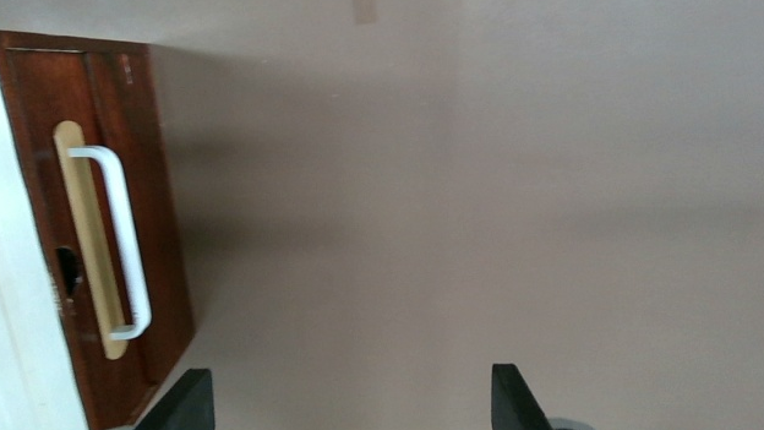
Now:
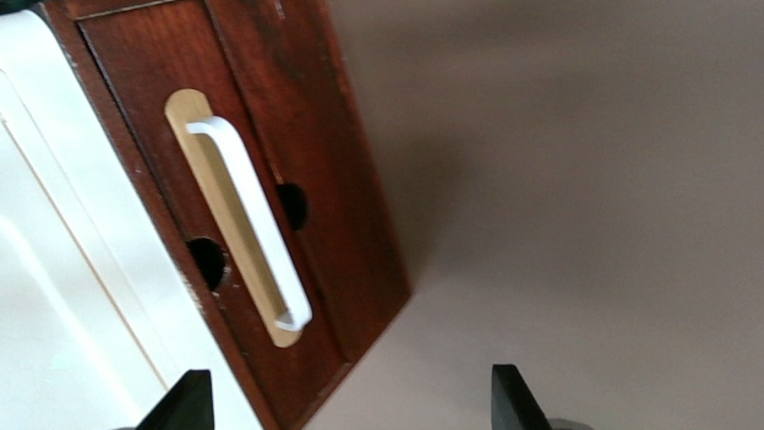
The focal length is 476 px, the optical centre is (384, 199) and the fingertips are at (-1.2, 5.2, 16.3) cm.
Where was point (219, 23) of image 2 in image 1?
[93, 77]
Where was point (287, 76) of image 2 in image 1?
[130, 128]
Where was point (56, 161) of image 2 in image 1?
out of view
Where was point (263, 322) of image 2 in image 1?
[100, 334]
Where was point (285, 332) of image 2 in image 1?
[118, 343]
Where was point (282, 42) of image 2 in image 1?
[129, 101]
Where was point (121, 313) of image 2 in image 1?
[5, 306]
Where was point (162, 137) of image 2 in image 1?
[49, 155]
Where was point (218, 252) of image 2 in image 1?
[74, 263]
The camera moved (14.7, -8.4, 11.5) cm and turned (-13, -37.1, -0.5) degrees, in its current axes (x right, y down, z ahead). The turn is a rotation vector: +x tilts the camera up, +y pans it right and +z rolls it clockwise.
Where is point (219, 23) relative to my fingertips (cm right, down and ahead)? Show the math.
Same point in image 1: (93, 77)
Lens distortion: small
With the camera's turn undone = (93, 77) rotated by (13, 37.1, 0.5) degrees = (426, -23)
Shift in x = 426 − 219 = 207 px
Pixels from centre = 426 − 384 = 42 px
Depth = (focal length × move right − pixels from centre × move ahead) / shift = (476 × 14.7 − 42 × 11.5) / 207 = (6997.2 − 483) / 207 = 6514.2 / 207 = 31.5 cm
Right of the camera = (x − centre x) × depth / focal length = (219 − 384) × 31.5 / 476 = -10.9 cm
Down from the camera = (y − centre y) × depth / focal length = (23 − 199) × 31.5 / 476 = -11.6 cm
From the fingertips = (right, down, depth) − fingertips = (-10.9, -11.6, 31.5) − (-1.2, 5.2, 16.3) = (-9.7, -16.8, 15.2) cm
Between the fingers? no
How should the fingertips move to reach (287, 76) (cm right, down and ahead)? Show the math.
Same point in image 1: (130, 128)
Lens distortion: small
With the camera's turn undone = (130, 128) rotated by (13, 37.1, 0.5) degrees = (457, 22)
Shift in x = 457 − 287 = 170 px
Pixels from centre = 457 − 384 = 73 px
Depth = (focal length × move right − pixels from centre × move ahead) / shift = (476 × 14.7 − 73 × 11.5) / 170 = (6997.2 − 839.5) / 170 = 6157.7 / 170 = 36.2 cm
Right of the camera = (x − centre x) × depth / focal length = (287 − 384) × 36.2 / 476 = -7.4 cm
Down from the camera = (y − centre y) × depth / focal length = (76 − 199) × 36.2 / 476 = -9.4 cm
From the fingertips = (right, down, depth) − fingertips = (-7.4, -9.4, 36.2) − (-1.2, 5.2, 16.3) = (-6.2, -14.6, 19.9) cm
Between the fingers? no
